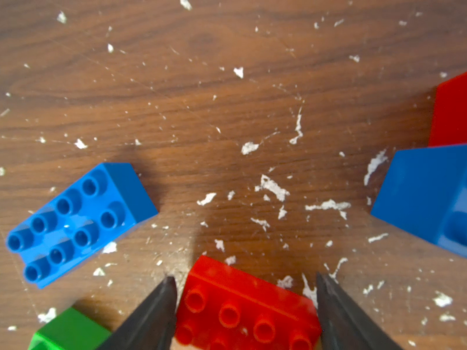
**Along the gripper's pointing direction, would the long blue brick at <106, 203> lie beyond a 0.03 meters advance?
a: No
b: Yes**
a

**What is the lateral distance, with direction, from the gripper tips to the long blue brick at <106, 203>?
a: right 0.064 meters
b: left 0.064 meters**
b

